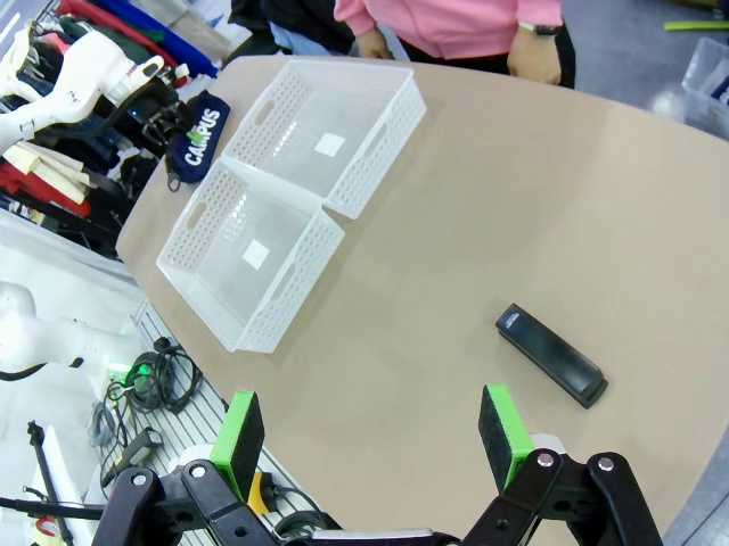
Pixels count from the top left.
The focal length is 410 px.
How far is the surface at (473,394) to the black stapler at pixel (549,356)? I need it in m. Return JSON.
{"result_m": 0.093}
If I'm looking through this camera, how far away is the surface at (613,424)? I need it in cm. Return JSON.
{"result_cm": 31.5}
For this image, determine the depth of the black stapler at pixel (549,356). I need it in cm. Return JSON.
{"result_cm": 33.6}
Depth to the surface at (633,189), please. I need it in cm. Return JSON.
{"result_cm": 37.0}
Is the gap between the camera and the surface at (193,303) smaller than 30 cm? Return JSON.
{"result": false}
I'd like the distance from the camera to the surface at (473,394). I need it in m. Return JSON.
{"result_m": 0.395}
